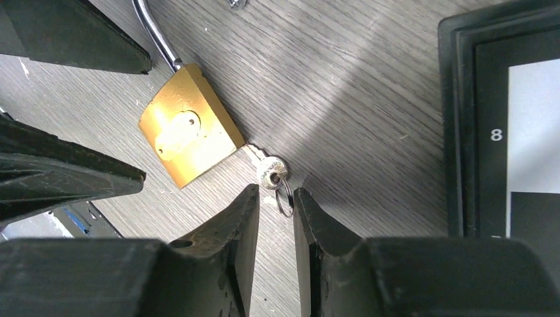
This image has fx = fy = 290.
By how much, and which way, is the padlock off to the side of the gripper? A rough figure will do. 2 inches to the left
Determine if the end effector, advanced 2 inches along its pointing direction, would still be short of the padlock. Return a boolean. false
